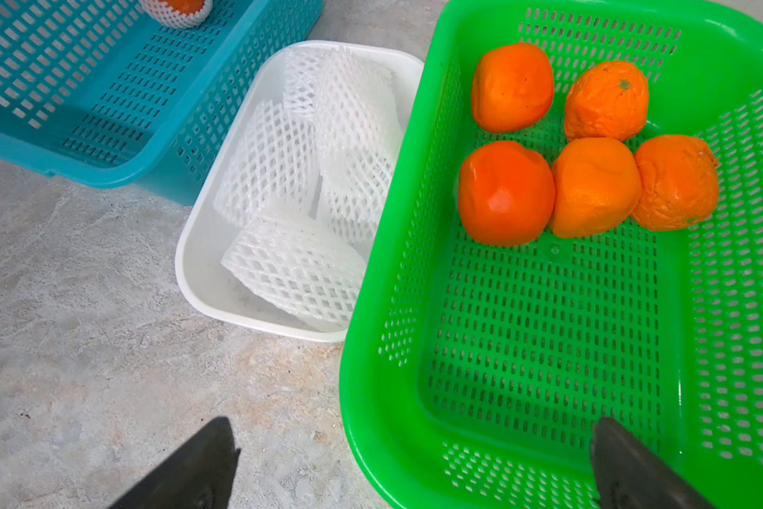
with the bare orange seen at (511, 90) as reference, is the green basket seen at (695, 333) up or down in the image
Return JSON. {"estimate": "down"}
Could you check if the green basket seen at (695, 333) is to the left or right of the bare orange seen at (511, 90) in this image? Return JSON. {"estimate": "right"}
